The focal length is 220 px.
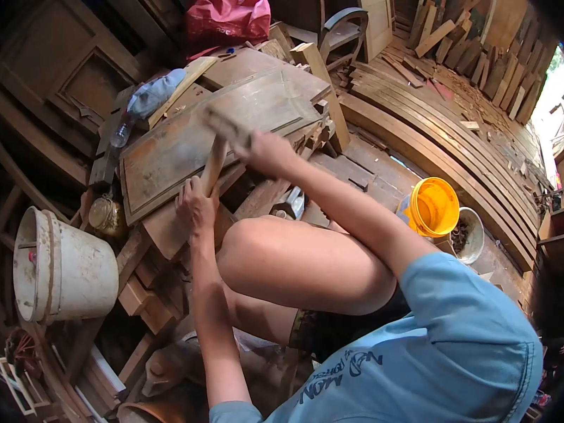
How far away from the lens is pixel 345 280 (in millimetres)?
262

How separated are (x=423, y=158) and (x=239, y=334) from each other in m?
1.454

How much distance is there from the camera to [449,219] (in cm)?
81.0

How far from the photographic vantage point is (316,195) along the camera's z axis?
34.5 cm

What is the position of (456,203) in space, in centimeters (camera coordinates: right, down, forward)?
(80.5, -4.4, 75.6)

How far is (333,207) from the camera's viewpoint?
33.4cm

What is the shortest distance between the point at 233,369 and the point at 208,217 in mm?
299

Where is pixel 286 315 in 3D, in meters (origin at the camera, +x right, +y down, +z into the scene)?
(0.013, 0.248, 0.474)

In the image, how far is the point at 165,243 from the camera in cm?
45.7

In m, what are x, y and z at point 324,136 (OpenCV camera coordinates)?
(0.175, -0.304, 0.836)

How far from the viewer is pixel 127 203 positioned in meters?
0.479

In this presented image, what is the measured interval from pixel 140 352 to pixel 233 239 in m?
0.732

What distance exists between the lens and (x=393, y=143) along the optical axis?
1.179 meters

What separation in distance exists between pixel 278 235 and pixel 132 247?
19.26 inches

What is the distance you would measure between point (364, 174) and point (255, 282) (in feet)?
3.661

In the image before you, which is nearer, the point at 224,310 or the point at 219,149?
the point at 224,310

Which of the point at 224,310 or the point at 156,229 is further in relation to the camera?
the point at 156,229

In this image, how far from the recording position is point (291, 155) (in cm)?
37.8

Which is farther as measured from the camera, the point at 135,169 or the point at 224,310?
the point at 135,169

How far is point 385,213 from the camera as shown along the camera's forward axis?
0.970 ft

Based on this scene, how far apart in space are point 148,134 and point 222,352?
620 millimetres
